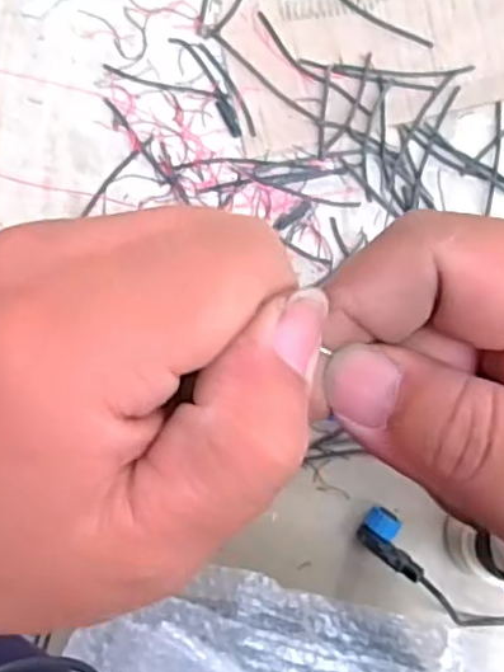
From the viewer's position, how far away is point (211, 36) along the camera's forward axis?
0.697m

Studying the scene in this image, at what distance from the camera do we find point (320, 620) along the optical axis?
1.788 feet

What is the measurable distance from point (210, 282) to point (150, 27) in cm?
64.1

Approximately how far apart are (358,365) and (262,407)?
29mm

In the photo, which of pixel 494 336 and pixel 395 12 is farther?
pixel 395 12

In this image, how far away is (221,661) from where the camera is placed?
0.494m

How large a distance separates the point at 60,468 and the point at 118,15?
26.04 inches

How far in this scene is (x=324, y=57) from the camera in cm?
70.6

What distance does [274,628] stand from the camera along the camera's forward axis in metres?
0.525

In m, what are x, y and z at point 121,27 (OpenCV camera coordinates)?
(-0.124, -0.292, 0.690)

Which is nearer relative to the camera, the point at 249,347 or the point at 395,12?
the point at 249,347

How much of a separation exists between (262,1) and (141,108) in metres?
0.154

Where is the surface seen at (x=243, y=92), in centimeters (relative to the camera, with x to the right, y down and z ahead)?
(-0.9, -23.3, 70.2)

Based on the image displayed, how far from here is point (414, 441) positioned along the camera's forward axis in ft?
0.461

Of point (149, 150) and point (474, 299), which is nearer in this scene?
point (474, 299)

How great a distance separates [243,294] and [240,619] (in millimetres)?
442

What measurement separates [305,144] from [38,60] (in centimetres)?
26.5

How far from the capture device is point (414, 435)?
0.140 meters

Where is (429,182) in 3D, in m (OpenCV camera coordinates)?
(0.173, -0.150, 0.724)

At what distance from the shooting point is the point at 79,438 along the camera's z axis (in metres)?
0.120

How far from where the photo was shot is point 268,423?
5.05 inches
